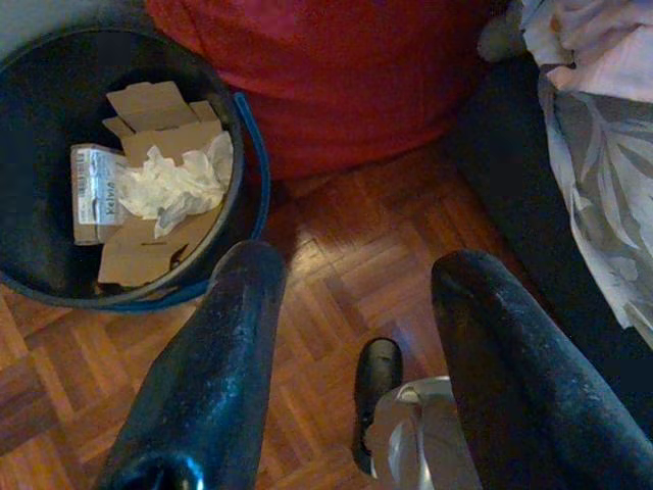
(1) length the small printed box please
Report lengths in inches. Round it.
Solution: Approximately 5in.
(2) In terms of depth, which comes first from the camera: the small printed box or the black bucket?
Solution: The black bucket, it seems.
(3) Measure the straight-line distance from the black bucket to the small printed box. Report lengths in inches. Round it.
Solution: approx 10in
